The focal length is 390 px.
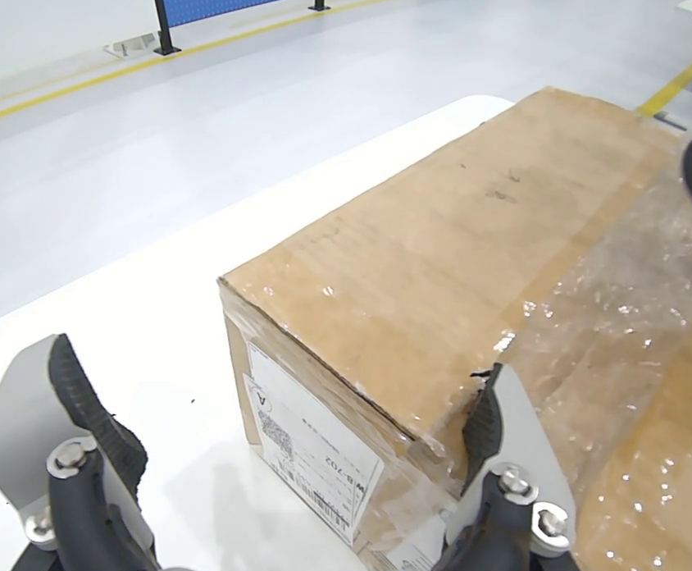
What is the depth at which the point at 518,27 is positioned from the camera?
3.370 meters

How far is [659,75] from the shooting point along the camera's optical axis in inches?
114.83

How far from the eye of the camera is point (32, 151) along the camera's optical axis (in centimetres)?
177.1

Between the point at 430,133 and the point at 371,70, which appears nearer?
the point at 430,133

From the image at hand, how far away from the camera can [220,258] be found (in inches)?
15.62

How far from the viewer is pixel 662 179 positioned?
24.9 centimetres

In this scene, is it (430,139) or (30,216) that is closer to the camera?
(430,139)

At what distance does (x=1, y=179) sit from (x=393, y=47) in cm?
249.0

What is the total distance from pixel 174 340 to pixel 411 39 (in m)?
3.246

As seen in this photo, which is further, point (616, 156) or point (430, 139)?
point (430, 139)

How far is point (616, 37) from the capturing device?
3418mm

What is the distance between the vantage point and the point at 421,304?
0.157 m

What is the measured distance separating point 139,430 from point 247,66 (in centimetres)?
273.7

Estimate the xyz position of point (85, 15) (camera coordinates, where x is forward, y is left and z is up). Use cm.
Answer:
(220.3, 147.1, 155.8)

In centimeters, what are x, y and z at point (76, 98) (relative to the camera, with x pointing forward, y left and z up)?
(217.1, 152.7, 108.8)

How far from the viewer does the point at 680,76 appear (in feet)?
9.683

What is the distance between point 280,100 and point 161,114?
2.097ft

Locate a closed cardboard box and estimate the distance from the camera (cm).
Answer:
(433, 260), 17.7 cm
